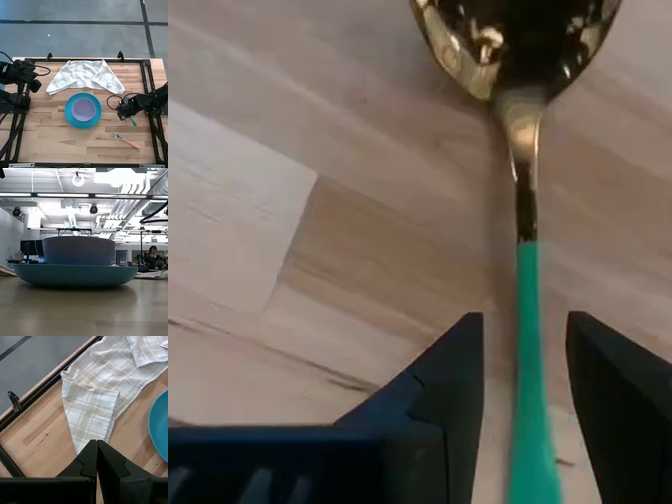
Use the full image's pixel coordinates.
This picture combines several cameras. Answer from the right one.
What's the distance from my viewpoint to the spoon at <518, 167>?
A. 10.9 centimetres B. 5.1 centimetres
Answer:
A
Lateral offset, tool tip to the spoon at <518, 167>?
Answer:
Left 0.3 centimetres.
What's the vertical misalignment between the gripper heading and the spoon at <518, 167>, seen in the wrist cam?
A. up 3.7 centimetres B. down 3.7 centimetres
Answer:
A
